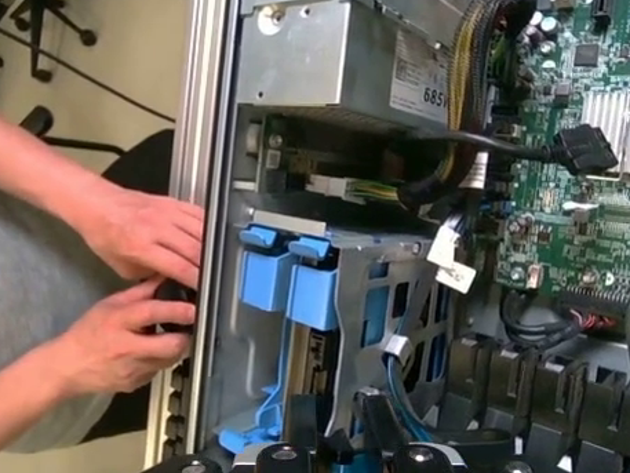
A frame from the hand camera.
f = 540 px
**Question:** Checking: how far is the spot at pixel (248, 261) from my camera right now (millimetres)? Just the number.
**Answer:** 269

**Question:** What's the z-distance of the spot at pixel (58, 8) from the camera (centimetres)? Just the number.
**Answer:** 255.6

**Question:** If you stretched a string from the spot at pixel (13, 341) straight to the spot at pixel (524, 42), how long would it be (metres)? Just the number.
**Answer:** 0.566

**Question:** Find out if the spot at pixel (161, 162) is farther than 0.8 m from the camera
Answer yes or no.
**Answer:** Yes.

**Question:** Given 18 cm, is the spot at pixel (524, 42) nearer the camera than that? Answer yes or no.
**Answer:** No.

